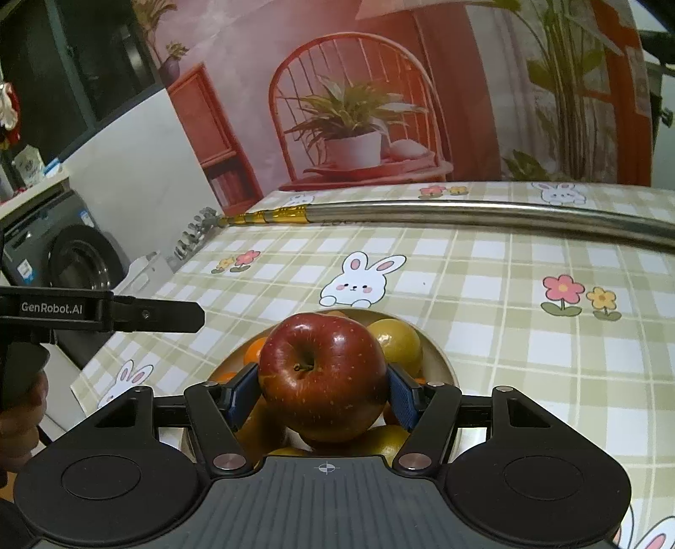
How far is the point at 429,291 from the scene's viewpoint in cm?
28.9

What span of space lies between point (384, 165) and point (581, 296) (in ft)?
1.92

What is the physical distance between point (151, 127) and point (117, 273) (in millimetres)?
724

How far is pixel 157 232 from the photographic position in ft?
4.54

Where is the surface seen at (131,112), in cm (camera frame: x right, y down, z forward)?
(-86.5, -82.6, 105.7)

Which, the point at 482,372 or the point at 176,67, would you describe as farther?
the point at 176,67

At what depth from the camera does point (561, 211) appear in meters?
0.26

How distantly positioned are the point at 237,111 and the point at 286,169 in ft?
0.72

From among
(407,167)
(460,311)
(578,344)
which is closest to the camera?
(578,344)

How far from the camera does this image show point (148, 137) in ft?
3.73

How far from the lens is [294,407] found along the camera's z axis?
117 mm

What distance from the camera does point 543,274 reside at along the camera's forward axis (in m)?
0.24

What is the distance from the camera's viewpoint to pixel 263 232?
1.751ft

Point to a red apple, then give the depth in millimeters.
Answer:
(322,375), 117 millimeters

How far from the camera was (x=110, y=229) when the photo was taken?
1.33 meters

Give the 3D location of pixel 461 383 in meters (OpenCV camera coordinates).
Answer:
(0.098, 0.063, 0.202)

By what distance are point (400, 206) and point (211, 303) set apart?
0.918 ft

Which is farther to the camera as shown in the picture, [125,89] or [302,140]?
[125,89]
